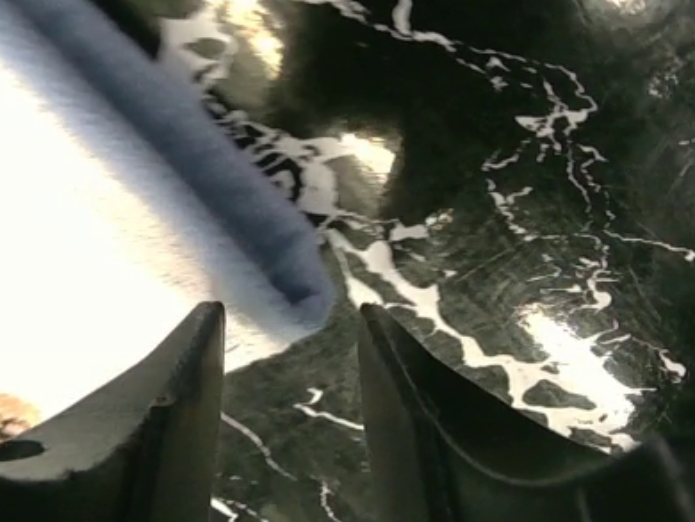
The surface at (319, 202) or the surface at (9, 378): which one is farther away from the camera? The surface at (9, 378)
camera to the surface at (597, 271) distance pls 151 millimetres
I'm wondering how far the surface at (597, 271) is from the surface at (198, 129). 89 millimetres
